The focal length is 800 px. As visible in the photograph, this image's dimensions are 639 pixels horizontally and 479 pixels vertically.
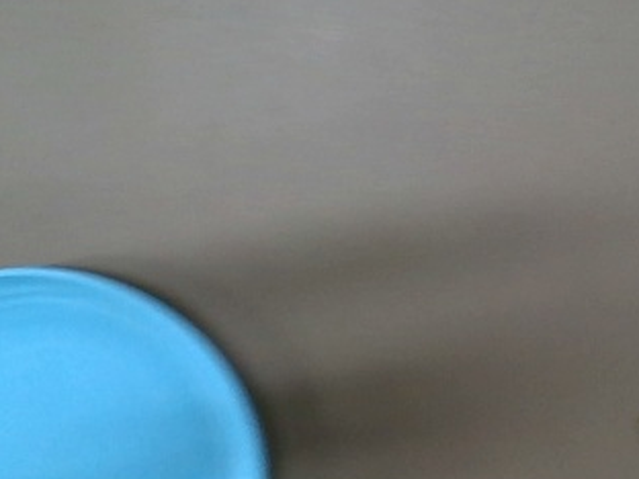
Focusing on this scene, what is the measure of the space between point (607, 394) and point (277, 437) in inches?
6.44

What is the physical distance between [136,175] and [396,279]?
128mm

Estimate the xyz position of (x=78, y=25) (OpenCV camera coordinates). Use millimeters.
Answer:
(-105, -93, 359)

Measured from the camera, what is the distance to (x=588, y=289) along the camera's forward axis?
0.375 m

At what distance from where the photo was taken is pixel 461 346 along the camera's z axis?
37.7 centimetres

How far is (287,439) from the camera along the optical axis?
0.381 m

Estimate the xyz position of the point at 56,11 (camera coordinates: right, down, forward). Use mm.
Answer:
(-114, -99, 358)

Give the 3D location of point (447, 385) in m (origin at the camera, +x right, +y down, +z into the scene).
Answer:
(0.062, 0.071, 0.379)

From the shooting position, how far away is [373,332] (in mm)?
376

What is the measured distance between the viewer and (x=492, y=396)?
380 mm

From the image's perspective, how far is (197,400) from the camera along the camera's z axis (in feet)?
1.213

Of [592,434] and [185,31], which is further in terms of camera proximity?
[592,434]

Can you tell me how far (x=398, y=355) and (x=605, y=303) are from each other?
0.339ft

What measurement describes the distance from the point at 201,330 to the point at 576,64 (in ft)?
0.699

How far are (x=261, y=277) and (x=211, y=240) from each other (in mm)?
28

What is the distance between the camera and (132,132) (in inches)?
14.33

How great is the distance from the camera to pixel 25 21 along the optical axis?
1.175 ft

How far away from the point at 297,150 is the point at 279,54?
1.70 inches

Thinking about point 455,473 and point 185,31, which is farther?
point 455,473

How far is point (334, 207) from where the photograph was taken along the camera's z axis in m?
0.369
